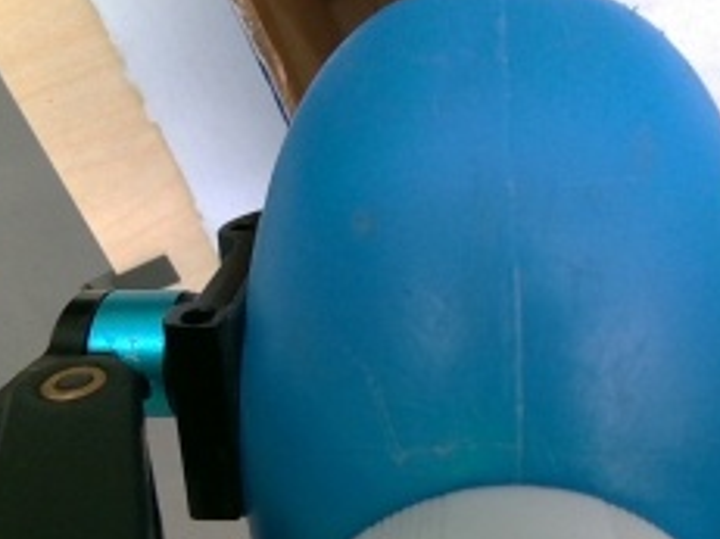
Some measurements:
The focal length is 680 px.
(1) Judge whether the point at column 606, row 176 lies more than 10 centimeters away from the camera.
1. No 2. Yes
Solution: 1
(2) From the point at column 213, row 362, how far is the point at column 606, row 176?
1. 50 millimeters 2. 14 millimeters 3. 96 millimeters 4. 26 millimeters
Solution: 1
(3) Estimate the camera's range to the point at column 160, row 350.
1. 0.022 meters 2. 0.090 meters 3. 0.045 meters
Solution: 2
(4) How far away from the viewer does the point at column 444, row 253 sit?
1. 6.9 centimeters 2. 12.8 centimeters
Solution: 1
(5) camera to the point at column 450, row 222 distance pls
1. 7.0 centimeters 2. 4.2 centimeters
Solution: 1
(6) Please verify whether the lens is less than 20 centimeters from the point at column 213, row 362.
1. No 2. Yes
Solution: 2
